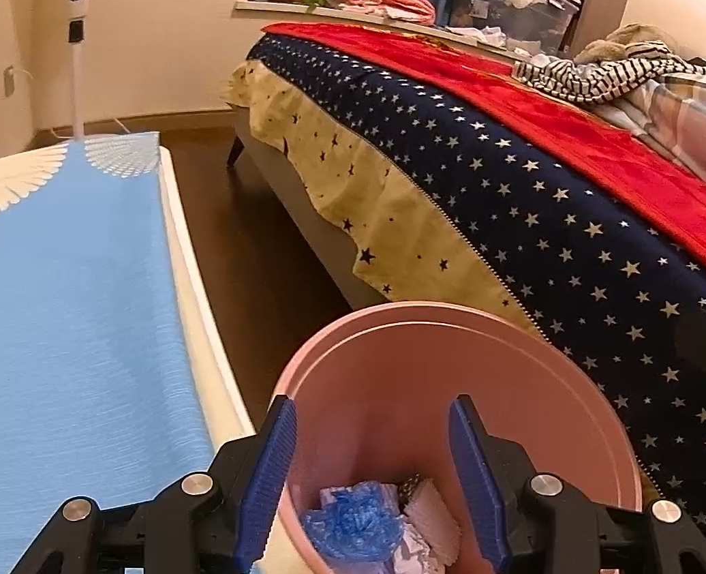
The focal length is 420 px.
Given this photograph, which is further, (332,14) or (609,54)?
(332,14)

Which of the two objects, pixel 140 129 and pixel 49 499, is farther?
pixel 140 129

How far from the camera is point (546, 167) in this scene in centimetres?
30.5

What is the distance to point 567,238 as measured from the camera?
0.284 meters

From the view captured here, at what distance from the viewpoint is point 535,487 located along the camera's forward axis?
6.9 cm

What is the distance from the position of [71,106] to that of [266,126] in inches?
30.13

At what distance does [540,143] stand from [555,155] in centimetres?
2.0

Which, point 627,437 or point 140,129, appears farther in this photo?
point 140,129

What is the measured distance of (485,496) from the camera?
0.075 meters

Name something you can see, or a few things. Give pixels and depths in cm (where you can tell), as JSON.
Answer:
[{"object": "pink waste bin", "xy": [442, 313], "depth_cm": 32.3}, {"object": "blue-covered board", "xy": [1, 346]}]

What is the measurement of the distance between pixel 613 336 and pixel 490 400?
12.4 centimetres

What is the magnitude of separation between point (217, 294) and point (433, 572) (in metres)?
0.643

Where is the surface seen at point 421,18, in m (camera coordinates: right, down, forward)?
(0.275, -1.149, 1.510)

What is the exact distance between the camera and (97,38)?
1.022m

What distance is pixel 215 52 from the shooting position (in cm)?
128.2

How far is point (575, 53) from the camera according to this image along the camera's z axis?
74.97 inches

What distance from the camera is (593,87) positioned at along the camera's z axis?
2.099 ft

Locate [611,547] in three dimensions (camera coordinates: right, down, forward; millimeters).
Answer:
(48, 49, 57)
